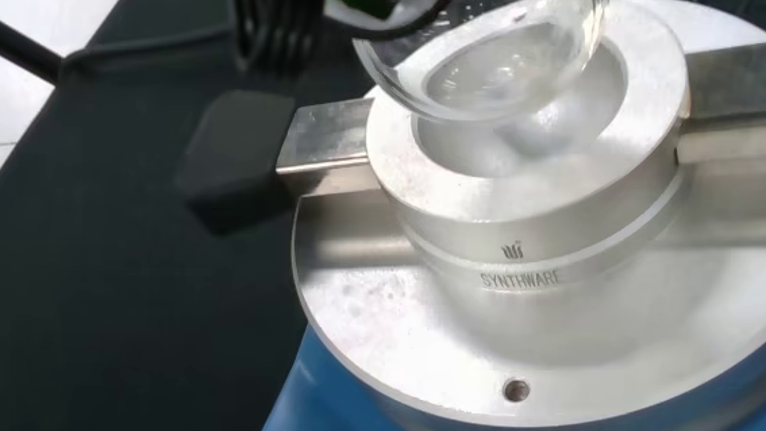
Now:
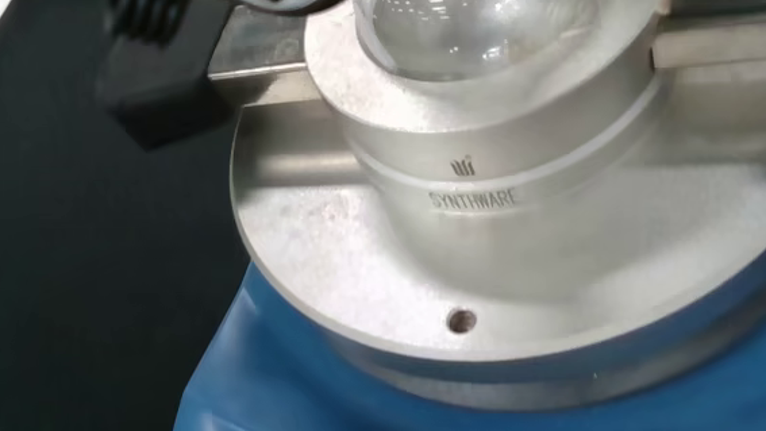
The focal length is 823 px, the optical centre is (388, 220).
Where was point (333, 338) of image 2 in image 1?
[393, 407]
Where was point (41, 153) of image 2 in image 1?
[87, 235]
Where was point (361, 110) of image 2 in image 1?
[421, 201]
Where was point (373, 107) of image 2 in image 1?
[431, 199]
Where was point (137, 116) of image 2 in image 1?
[211, 207]
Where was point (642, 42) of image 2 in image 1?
[668, 142]
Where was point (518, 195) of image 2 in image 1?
[561, 275]
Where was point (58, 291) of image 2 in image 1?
[107, 367]
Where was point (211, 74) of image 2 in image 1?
[279, 169]
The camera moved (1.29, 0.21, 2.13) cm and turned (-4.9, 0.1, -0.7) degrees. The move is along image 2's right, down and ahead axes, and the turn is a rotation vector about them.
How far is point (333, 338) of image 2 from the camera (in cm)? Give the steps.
Same point in image 1: (393, 407)
Lens distortion: small
Without the rotation = (393, 407) rotated by (4.9, -0.1, 0.7) degrees = (390, 334)
Parallax in x = 390 − 333 = 57 px
Pixels from centre = 390 − 388 = 2 px
Depth = (focal length × move right − pixels from centre × move ahead) ÷ parallax = (823 × 1.29 − 2 × 2.13) ÷ 57 = (1061.67 − 4.26) ÷ 57 = 1057.41 ÷ 57 = 18.6 cm
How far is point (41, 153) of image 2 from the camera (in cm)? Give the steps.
Same point in image 1: (87, 235)
Lens distortion: small
Without the rotation = (87, 235) rotated by (4.9, -0.1, 0.7) degrees = (85, 161)
Parallax in x = 85 − 41 = 44 px
Pixels from centre = 85 − 388 = -303 px
Depth = (focal length × move right − pixels from centre × move ahead) ÷ parallax = (823 × 1.29 − (-303) × 2.13) ÷ 44 = (1061.67 − (-645.39)) ÷ 44 = 1707.06 ÷ 44 = 38.8 cm
